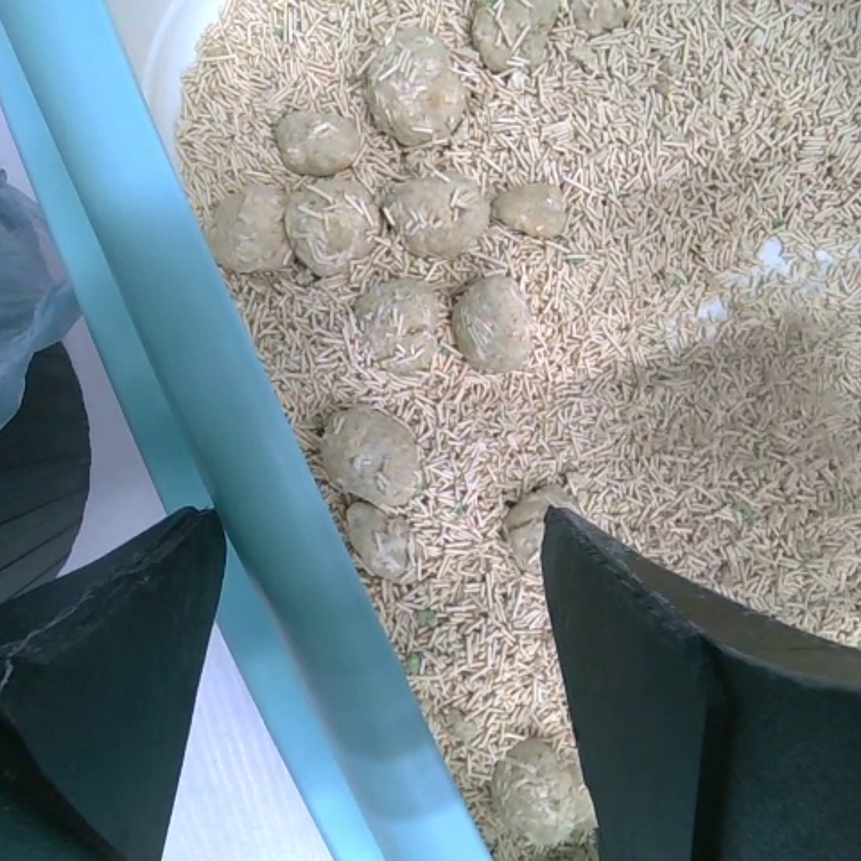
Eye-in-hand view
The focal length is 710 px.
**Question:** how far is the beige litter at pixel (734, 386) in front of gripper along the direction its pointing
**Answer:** 4.2in.

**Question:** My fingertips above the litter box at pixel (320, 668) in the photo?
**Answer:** Yes.

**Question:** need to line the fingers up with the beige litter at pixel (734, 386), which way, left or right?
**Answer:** Right.

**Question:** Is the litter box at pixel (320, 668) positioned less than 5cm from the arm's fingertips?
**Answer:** Yes.

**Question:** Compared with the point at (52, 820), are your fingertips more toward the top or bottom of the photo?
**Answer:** Top.

